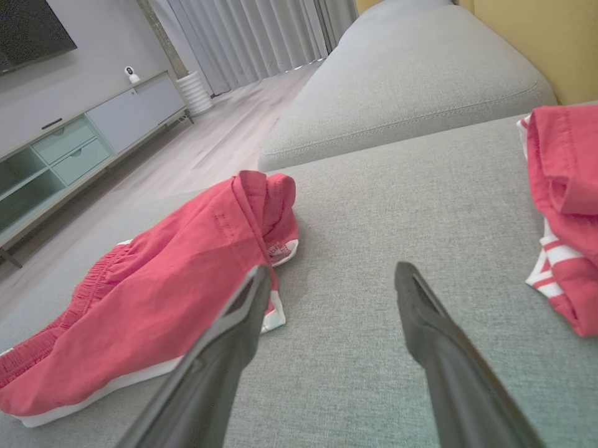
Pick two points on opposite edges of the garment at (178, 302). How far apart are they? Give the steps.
Physical size ≈ 26.0 cm
Edges: (2, 411), (298, 229)
Apparent size = sqrt((298 - 2)^2 + (411 - 229)^2) = 347 px
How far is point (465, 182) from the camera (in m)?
0.25
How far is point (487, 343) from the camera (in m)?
0.15
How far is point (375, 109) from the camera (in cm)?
55.6
